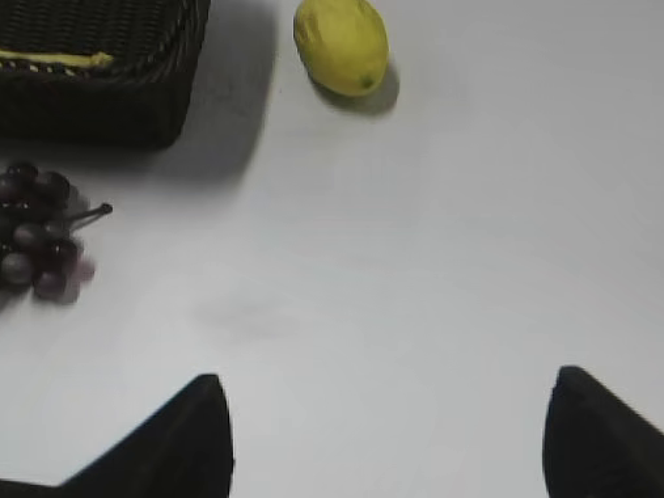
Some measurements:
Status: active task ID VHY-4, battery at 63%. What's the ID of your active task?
My active task ID is VHY-4.
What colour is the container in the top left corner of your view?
Black or very dark
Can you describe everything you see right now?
I see a pale surface with a yellow lemon near the top and a bunch of dark grapes at the left edge. A dark basket with something yellow in it is in the top left corner. Two black gripper fingers show at the bottom of the view.
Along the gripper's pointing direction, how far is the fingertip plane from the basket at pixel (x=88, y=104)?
About 27.7 centimetres.
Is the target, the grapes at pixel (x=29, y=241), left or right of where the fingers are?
Left, as far as I can tell.
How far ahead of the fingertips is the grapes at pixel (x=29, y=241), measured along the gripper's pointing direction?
Around 24.6 centimetres to go.
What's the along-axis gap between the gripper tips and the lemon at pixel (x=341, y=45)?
I'd say 34.7 centimetres.
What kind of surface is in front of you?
It's a plain, smooth, pale surface, like a white tabletop.
